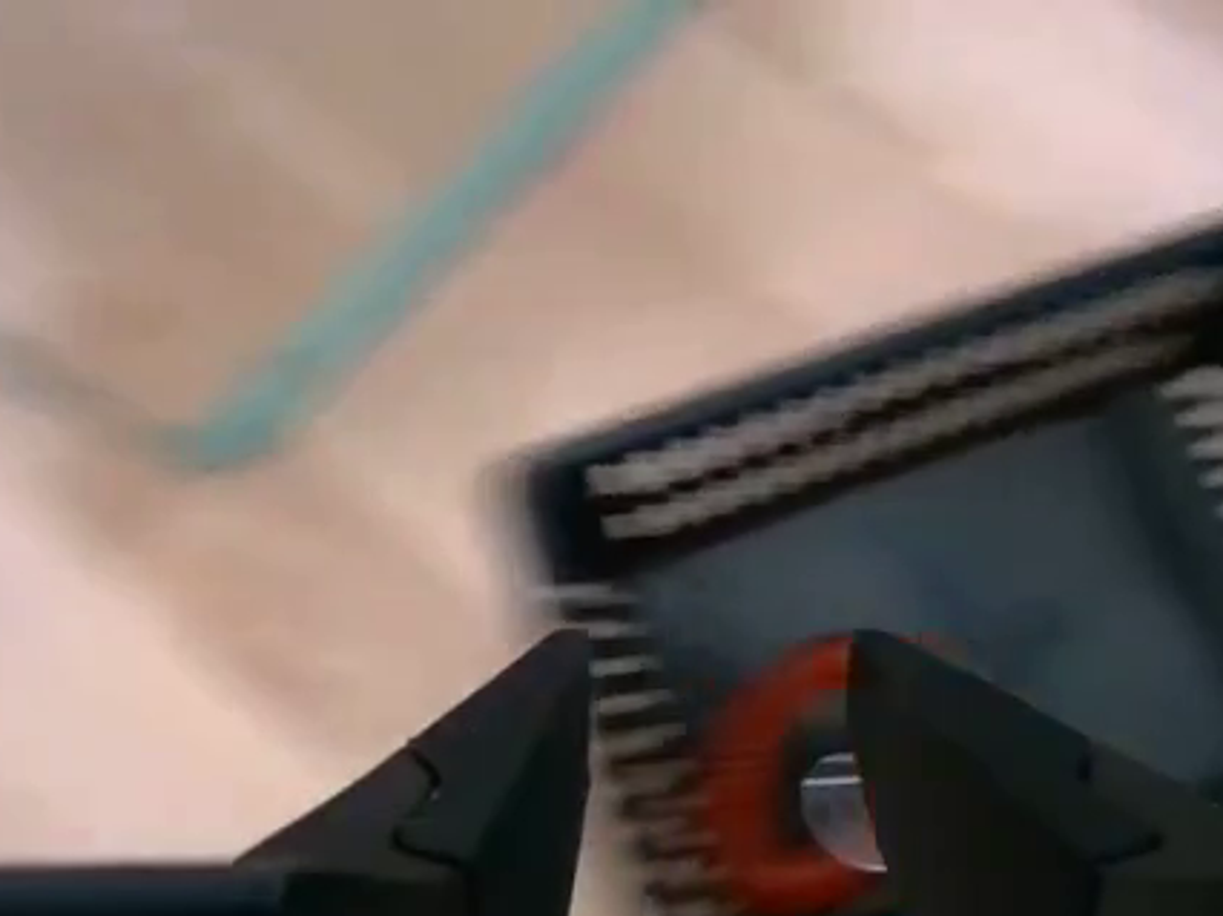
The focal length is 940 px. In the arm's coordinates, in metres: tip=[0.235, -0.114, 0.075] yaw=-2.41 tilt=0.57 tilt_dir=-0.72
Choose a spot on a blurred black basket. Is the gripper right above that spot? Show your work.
Blurred black basket: pixel (1106, 547)
Going straight down, the gripper lands at: (725, 688)
Gap right in the picture ≈ 0.081 m
Gap up in the picture ≈ 0.031 m
Picture right, in the arm's axes = (cos(yaw), sin(yaw)) = (cos(-2.41), sin(-2.41)) = (-0.744, -0.668)
Picture up, in the arm's axes = (-sin(yaw), cos(yaw)) = (0.668, -0.744)
Move = gap right × picture right + gap up × picture up = 0.081 × (-0.744, -0.668) + 0.031 × (0.668, -0.744) = (-0.040, -0.077) m
Target = tip + move = (0.235, -0.114) + (-0.040, -0.077) = (0.195, -0.191) m
Length of the move = √((-0.040)² + (-0.077)²) = 0.087 m
Lined up (within 0.02 m)? 0.087 ≥ 0.02, so no
